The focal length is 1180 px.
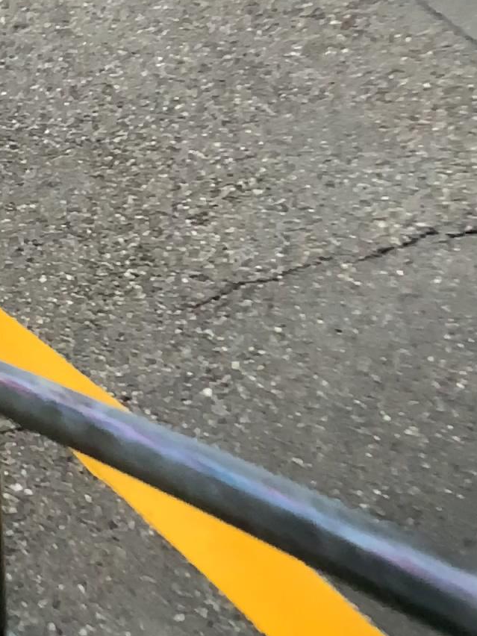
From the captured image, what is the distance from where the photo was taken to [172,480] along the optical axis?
81 centimetres

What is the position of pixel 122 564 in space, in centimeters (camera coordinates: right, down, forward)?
(-21, 43, 215)

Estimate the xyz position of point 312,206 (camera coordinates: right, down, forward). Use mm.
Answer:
(181, -273, 2899)

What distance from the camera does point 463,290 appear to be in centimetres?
271

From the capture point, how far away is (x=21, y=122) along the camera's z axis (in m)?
3.07

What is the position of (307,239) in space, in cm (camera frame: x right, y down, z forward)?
(16, -18, 281)

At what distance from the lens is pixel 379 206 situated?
2.92 m

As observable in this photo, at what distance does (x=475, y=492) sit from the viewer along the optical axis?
7.63 ft

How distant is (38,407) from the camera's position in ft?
3.06

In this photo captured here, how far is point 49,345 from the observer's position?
8.15 ft

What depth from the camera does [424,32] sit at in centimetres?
355

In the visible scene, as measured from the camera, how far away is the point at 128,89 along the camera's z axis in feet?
10.6
